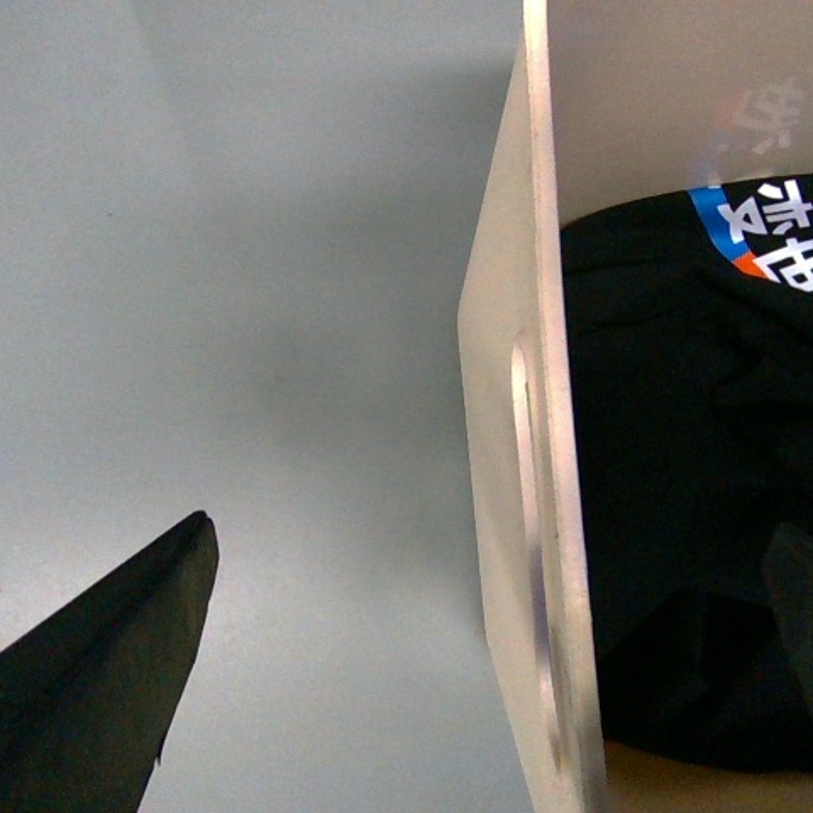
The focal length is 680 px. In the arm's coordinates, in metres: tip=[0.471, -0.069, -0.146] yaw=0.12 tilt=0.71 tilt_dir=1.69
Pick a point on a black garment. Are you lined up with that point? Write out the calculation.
Black garment: pixel (747, 405)
Spot straight below the gripper: (436, 544)
Offset right in the picture ≈ 0.125 m
Offset up in the picture ≈ 0.057 m
Picture right, in the arm's axes = (cos(yaw), sin(yaw)) = (cos(0.12), sin(0.12)) = (0.993, 0.120)
Picture up, in the arm's axes = (-sin(yaw), cos(yaw)) = (-0.120, 0.993)
Move = offset right * picture right + offset up * picture up = 0.125 * (0.993, 0.120) + 0.057 * (-0.120, 0.993) = (0.117, 0.072) m
Target = tip + move = (0.471, -0.069) + (0.117, 0.072) = (0.588, 0.003) m
Length of the move = sqrt(0.117^2 + 0.072^2) = 0.137 m
Lined up (within 0.02 m)? 0.137 >= 0.02, so no
